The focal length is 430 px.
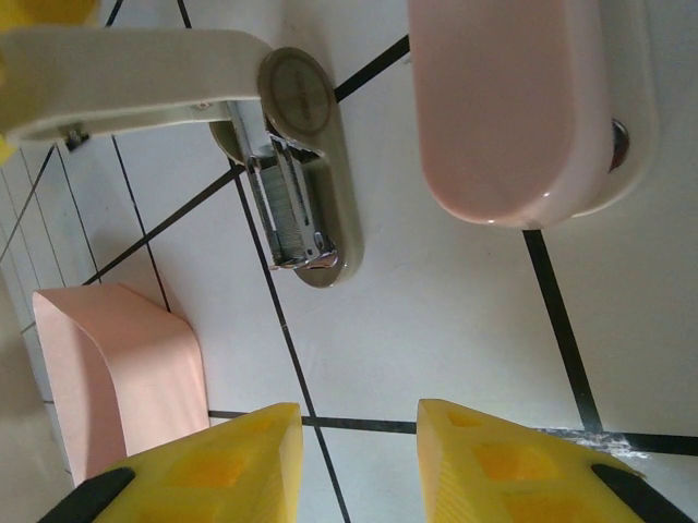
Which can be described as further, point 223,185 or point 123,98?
point 223,185

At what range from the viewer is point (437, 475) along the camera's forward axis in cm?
7.2

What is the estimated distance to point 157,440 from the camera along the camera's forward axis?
0.20 metres

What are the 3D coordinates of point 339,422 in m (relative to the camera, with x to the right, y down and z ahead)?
(-0.003, 0.056, 0.155)

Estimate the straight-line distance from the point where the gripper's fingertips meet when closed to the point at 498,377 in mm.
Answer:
39

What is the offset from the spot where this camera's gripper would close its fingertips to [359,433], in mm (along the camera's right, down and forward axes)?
(2, 23, 55)

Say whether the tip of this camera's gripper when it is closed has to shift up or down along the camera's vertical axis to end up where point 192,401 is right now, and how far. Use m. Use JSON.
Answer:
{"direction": "down", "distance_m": 0.034}

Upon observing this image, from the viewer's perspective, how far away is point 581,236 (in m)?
0.09

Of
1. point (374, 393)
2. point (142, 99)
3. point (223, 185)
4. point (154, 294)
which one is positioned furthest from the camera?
point (154, 294)

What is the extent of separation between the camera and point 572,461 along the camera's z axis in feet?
0.21

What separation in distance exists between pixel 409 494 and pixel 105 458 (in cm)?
25.4

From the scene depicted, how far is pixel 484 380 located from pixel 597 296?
36mm

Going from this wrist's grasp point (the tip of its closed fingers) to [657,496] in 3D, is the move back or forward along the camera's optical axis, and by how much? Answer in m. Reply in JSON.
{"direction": "back", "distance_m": 0.038}

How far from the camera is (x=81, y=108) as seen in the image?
85 mm

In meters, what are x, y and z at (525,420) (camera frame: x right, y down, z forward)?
(0.043, 0.038, 0.105)

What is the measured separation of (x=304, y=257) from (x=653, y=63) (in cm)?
8.9

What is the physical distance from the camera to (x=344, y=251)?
12.2 cm

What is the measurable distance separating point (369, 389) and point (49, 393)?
1.923 feet

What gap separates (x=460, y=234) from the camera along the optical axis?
0.347 ft

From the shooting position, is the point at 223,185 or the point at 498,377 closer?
the point at 498,377

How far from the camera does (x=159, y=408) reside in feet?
0.66

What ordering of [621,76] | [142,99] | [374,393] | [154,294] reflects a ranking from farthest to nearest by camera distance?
[154,294]
[374,393]
[142,99]
[621,76]

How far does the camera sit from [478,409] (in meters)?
0.11

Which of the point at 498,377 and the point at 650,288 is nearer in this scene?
the point at 650,288

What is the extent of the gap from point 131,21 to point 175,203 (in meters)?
0.08

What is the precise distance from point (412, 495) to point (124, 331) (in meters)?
0.15

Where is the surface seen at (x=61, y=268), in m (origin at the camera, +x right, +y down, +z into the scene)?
(-0.249, 0.002, 0.370)
